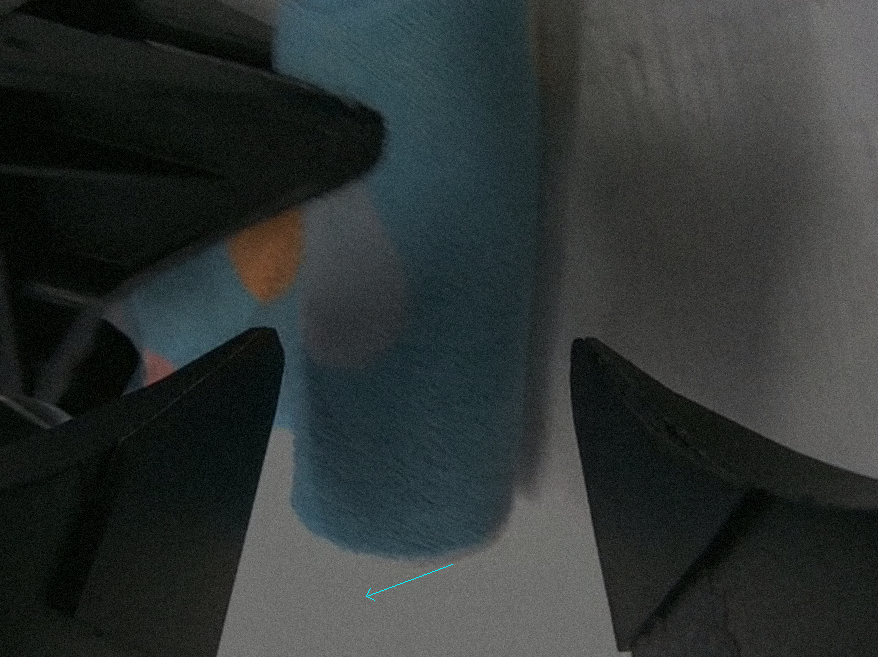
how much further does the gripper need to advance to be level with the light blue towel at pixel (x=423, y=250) 1.6 centimeters
